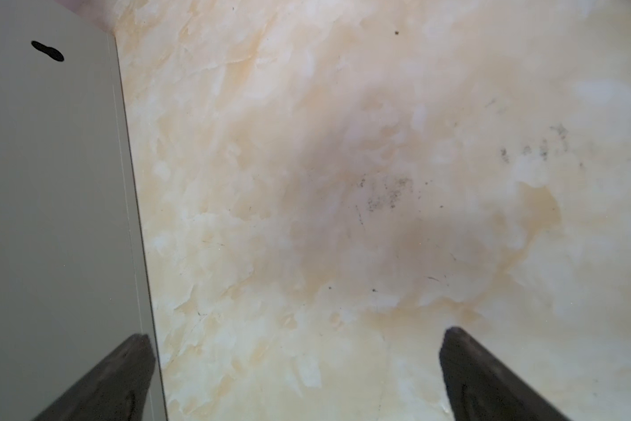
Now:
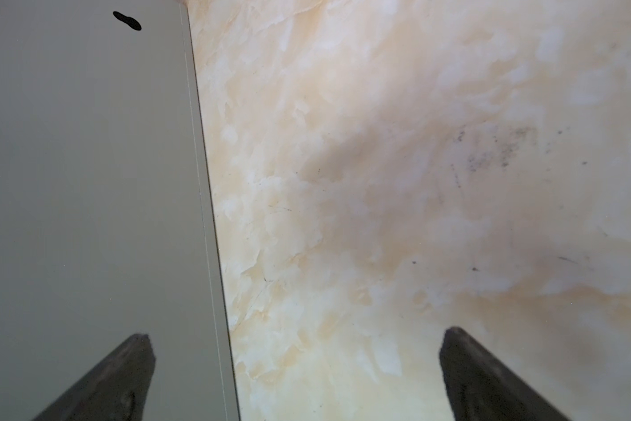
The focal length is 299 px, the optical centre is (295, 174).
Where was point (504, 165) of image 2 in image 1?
[392, 207]
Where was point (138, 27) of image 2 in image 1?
[60, 58]
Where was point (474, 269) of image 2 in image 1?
[374, 290]
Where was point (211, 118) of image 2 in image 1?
[142, 152]
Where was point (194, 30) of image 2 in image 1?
[123, 61]
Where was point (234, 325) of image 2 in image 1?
[167, 363]
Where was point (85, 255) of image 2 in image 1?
out of view
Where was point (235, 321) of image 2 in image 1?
[168, 359]
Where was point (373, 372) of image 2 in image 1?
[299, 388]
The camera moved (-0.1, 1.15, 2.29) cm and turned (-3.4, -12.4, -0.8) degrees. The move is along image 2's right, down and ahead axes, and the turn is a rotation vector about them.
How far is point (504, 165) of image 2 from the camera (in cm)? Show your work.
In image 1: (392, 207)
Lens distortion: small
Without the rotation = (392, 207) rotated by (3.4, 12.4, 0.8) degrees = (469, 193)
Disparity in x = 469 - 504 = -35 px
Pixels from centre = 469 - 295 = 174 px
Depth = (focal length * move right - pixels from centre * move ahead) / disparity = (299 * (-0.1) - 174 * 2.29) / (-35) = (-29.9 - 398.46) / (-35) = -428.36 / (-35) = 12.2 cm
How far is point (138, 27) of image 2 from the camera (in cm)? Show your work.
In image 1: (60, 58)
Lens distortion: small, but non-square pixels can throw off triangulation
Estimated depth ≈ 28.8 cm
